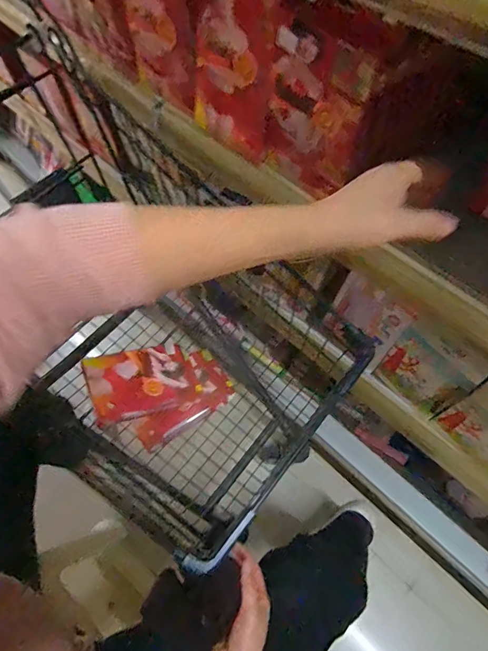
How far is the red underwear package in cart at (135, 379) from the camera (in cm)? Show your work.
Opposite edges: (88, 393), (189, 373)
True size ≈ 17.8 cm
Size in pixels = √((189 - 88)² + (393 - 373)²) = 103 px
Focal length ≈ 400 px
Distance = focal length × true size / size in pixels = 400 × 17.8 / 103 = 69.1 cm
